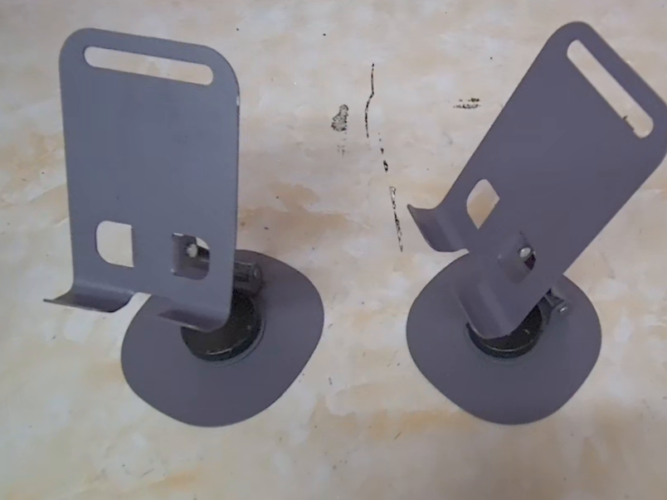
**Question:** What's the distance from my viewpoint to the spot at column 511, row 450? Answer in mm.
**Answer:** I'd say 205 mm.

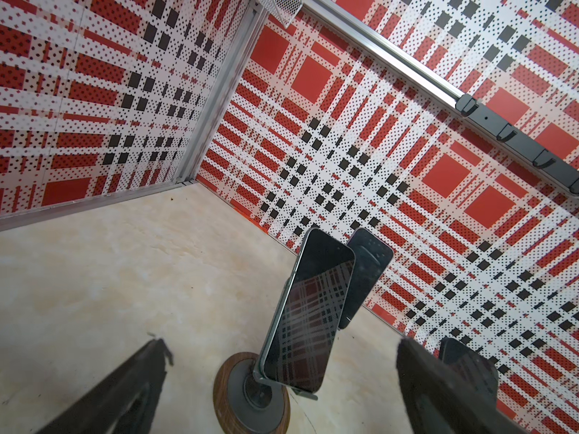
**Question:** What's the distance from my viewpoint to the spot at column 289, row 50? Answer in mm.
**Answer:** I'd say 543 mm.

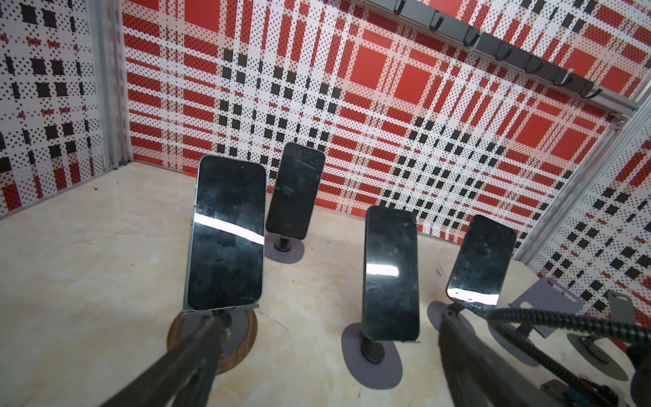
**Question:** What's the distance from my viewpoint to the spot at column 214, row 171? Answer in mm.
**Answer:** I'd say 243 mm.

